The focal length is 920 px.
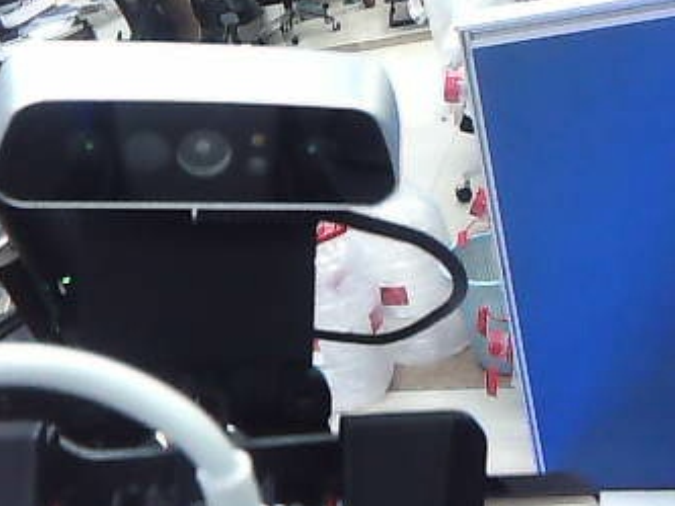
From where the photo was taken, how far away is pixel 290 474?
0.210m

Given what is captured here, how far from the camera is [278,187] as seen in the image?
0.581 ft

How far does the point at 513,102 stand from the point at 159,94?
52.7cm

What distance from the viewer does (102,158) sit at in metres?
0.169

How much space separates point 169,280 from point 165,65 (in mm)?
53

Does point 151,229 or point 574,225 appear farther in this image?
point 574,225

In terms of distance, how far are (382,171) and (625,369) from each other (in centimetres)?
60.2

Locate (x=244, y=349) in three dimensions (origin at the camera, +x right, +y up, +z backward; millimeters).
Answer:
(-21, -22, -211)

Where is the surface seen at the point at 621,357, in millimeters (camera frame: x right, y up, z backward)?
(219, -80, -724)

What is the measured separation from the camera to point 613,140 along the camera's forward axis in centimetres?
65.2

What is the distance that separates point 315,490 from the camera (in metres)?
0.211

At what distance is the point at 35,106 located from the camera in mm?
161

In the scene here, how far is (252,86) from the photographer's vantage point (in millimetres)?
166

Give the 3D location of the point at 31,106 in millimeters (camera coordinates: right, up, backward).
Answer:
(-54, 26, -161)

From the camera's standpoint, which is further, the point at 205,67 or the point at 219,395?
the point at 219,395

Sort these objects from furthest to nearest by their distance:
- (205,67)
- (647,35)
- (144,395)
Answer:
(647,35), (205,67), (144,395)

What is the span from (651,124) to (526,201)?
0.106 meters

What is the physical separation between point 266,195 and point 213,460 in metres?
0.091

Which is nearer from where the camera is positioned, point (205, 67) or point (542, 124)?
point (205, 67)

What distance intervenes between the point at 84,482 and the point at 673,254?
0.567 meters

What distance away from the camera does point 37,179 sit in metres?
0.170

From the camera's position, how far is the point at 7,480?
0.168 metres

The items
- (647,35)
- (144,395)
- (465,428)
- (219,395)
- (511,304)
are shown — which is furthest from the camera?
(511,304)
